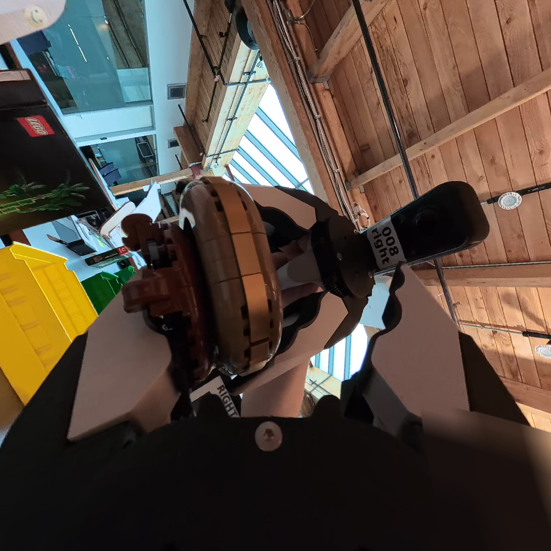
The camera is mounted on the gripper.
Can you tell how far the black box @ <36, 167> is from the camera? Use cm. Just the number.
31.9
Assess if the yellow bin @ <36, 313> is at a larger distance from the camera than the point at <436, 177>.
no
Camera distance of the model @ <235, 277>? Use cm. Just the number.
8.5
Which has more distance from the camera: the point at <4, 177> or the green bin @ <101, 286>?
green bin @ <101, 286>
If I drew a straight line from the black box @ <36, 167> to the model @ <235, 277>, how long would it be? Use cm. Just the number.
42.2
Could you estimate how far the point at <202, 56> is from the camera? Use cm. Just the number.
447.6
